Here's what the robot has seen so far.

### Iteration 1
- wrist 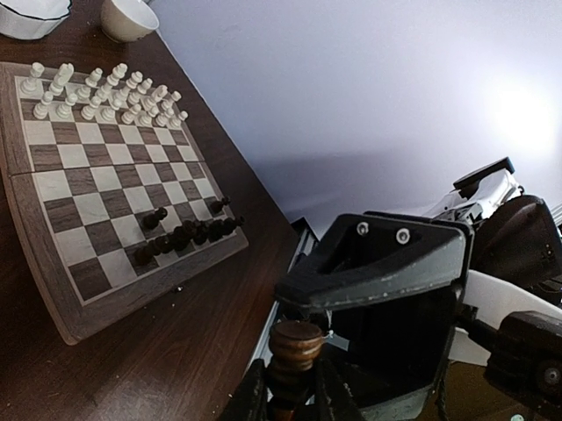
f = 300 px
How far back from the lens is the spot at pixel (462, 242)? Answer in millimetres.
about 109 mm


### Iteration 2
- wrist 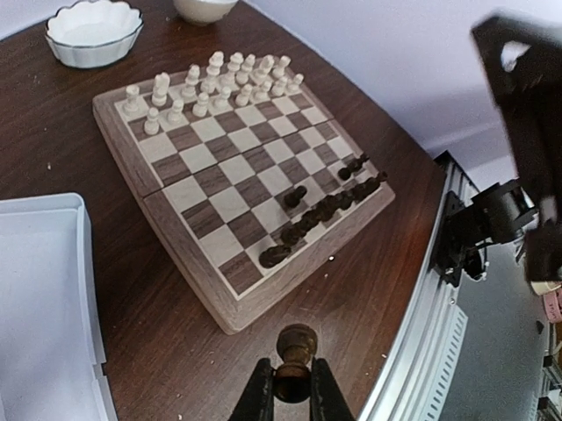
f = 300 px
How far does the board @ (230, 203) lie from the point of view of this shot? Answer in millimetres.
about 276 mm

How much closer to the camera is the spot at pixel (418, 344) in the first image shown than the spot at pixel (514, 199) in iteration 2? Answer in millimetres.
206 mm

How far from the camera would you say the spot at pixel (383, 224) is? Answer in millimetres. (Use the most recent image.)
about 396 mm


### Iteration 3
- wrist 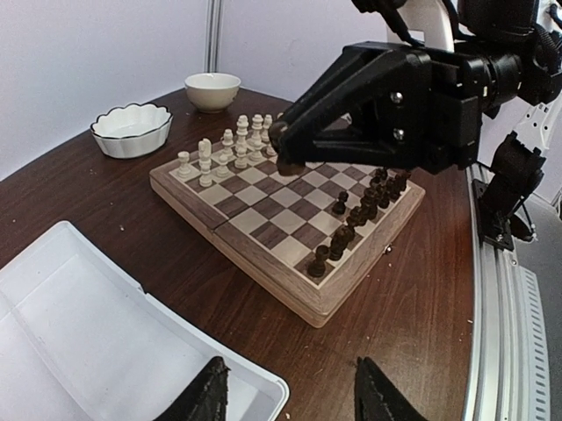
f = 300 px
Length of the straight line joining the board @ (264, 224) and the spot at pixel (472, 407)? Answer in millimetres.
about 289 mm

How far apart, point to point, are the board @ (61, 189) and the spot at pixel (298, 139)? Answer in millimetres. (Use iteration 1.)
about 508 mm

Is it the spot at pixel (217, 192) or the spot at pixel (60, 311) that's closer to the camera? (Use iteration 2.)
the spot at pixel (60, 311)

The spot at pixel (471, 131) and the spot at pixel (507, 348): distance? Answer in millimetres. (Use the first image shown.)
about 604 mm

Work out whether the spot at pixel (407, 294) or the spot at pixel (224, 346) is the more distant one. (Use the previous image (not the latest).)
the spot at pixel (407, 294)

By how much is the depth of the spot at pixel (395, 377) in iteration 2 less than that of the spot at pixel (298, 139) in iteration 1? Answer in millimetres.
338 mm

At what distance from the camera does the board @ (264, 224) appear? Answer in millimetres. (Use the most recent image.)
about 316 mm

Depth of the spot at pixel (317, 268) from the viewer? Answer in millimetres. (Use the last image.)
about 269 mm

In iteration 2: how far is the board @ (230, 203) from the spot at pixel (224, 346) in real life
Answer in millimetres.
about 132 mm

